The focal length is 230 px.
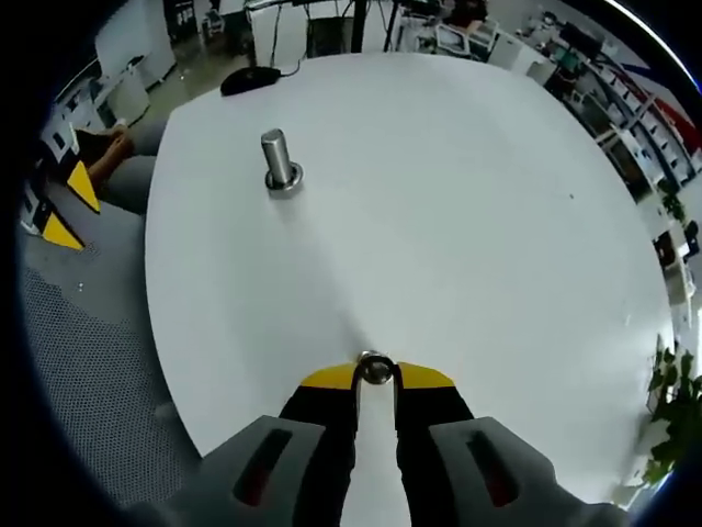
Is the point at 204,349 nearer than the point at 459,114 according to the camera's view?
Yes

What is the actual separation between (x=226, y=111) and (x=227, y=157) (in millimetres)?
128

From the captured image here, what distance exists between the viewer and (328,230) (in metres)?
0.199

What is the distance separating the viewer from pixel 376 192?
0.715 ft

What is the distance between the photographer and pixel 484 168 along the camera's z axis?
0.824ft

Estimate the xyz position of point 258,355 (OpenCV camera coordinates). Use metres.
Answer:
(-0.085, 0.072, 0.157)

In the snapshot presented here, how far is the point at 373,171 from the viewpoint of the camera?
227mm

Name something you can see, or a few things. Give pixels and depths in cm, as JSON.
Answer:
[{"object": "small round metal washer", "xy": [374, 370], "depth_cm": 12.3}]

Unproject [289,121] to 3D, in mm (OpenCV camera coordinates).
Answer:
(-102, -183, 249)

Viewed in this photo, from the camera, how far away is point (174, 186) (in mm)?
202

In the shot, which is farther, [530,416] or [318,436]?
[530,416]

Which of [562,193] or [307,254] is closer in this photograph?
[307,254]

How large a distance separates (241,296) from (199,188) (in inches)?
5.77

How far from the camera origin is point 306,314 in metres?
0.173

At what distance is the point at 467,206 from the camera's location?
225 mm

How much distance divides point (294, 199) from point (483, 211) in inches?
7.68

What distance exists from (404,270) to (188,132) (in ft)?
1.244

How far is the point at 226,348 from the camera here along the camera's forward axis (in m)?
0.155
